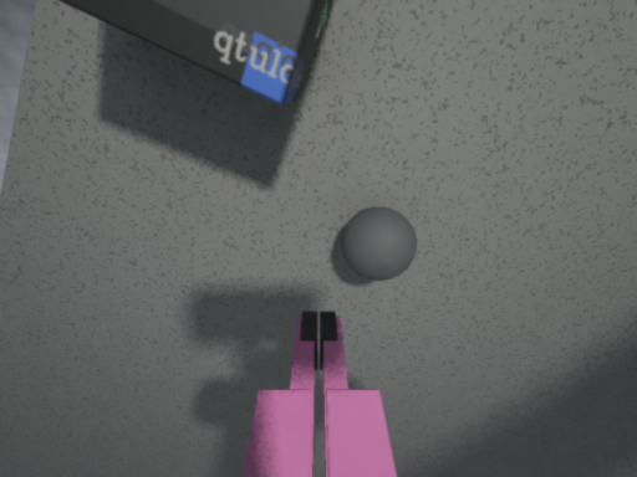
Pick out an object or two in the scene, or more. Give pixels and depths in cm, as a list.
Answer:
- ball [378,244]: 13.5 cm

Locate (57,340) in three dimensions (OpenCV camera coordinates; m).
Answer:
(-0.222, 0.087, 0.229)

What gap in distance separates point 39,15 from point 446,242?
247mm

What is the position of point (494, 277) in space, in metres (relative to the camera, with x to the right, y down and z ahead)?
(0.127, 0.028, 0.193)

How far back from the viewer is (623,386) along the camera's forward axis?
24.9 centimetres

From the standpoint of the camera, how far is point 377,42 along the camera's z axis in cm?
12.9

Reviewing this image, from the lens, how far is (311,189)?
16.4 centimetres

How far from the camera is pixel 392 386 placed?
0.253 metres

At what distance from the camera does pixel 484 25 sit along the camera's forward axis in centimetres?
12.5

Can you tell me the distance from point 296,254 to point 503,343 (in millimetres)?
190

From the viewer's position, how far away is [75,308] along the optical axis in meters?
0.211

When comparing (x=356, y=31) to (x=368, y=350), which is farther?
(x=368, y=350)

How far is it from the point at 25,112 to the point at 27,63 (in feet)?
0.084

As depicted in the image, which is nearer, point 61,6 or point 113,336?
point 61,6

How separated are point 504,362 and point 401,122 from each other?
22.7 cm

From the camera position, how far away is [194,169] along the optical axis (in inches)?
6.24

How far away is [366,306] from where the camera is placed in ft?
0.678

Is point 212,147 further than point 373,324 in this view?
No
